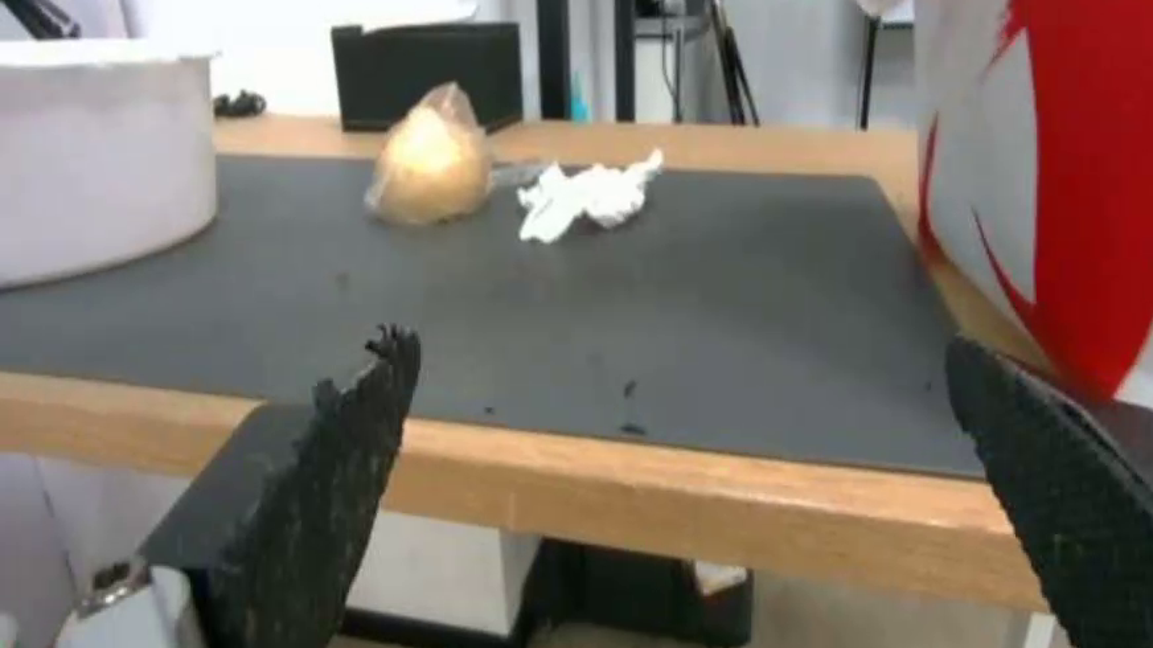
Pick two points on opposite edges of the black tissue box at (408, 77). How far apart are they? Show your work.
Real span ≈ 23.2 cm
Edge pixels: (337, 79), (519, 75)
Span in the image = √((519 - 337)² + (79 - 75)²) = 182 px
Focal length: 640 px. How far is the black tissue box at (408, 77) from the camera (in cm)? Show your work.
Depth = focal length · real span / span in the image = 640 · 23.2 / 182 = 81.6 cm
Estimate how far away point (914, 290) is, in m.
0.357
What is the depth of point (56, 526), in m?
1.263
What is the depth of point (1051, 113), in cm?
21.9
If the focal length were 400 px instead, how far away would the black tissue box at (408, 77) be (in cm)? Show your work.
Depth = focal length · real span / span in the image = 400 · 23.2 / 182 = 51.0 cm
